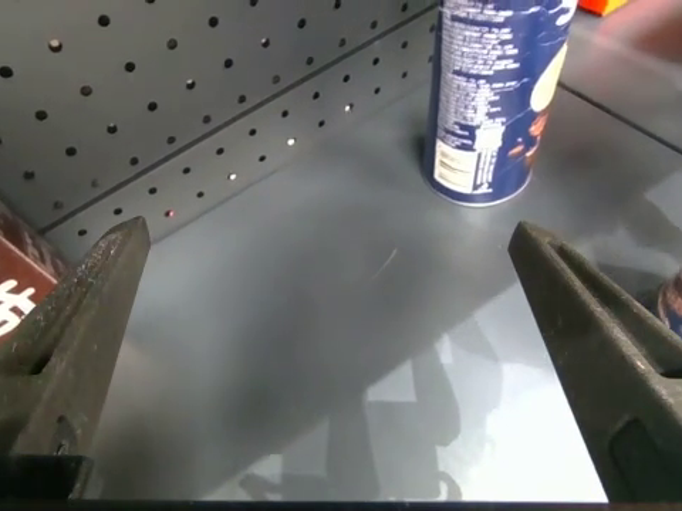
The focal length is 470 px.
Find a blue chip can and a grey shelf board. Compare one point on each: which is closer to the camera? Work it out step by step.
Blue chip can: at (502, 36), depth ~ 19.3 cm
Grey shelf board: at (336, 374), depth ~ 24.7 cm
Comparison: 19.3 < 24.7
Closer: blue chip can
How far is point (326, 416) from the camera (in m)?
0.236
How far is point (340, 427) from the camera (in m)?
0.231
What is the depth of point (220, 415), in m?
0.246
